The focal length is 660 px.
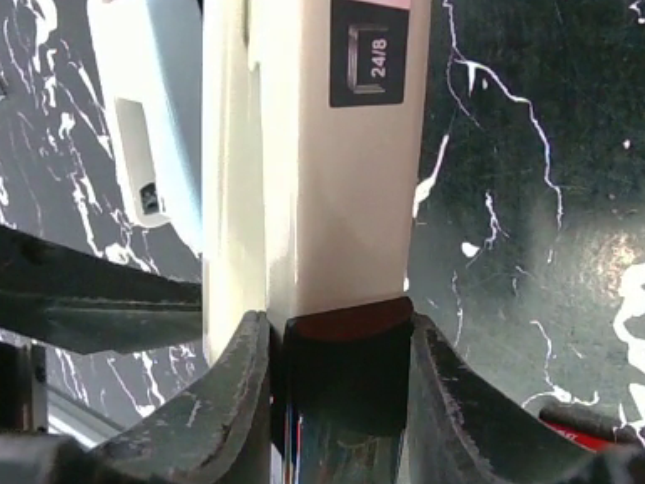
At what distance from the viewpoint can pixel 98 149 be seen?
0.354 m

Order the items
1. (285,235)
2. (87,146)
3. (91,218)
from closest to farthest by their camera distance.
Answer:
(285,235), (87,146), (91,218)

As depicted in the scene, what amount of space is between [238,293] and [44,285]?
51 millimetres

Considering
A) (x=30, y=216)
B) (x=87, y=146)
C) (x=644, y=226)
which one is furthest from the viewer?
(x=30, y=216)

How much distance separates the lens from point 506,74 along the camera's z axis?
0.186 meters

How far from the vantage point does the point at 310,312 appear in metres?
0.129

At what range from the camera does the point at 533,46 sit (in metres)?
0.178

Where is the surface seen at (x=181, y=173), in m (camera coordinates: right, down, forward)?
(-0.055, -0.027, 0.261)

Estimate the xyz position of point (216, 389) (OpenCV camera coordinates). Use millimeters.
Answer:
(-16, 22, 99)

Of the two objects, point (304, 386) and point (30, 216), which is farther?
point (30, 216)

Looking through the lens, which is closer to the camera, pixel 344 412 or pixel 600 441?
pixel 344 412

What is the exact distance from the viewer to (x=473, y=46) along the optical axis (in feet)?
0.622

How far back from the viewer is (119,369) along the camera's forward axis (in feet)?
1.477

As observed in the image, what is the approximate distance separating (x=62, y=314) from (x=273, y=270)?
0.248 feet

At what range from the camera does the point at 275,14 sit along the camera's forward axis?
113 mm

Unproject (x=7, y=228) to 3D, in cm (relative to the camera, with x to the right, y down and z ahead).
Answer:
(-7.9, -0.3, 16.9)

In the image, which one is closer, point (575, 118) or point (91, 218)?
point (575, 118)

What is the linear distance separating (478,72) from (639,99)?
47mm

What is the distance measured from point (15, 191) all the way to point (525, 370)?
364mm

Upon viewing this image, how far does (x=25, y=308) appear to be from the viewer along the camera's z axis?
0.561 ft

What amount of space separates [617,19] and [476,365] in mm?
127

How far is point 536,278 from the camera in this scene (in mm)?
205

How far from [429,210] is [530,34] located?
0.068 metres
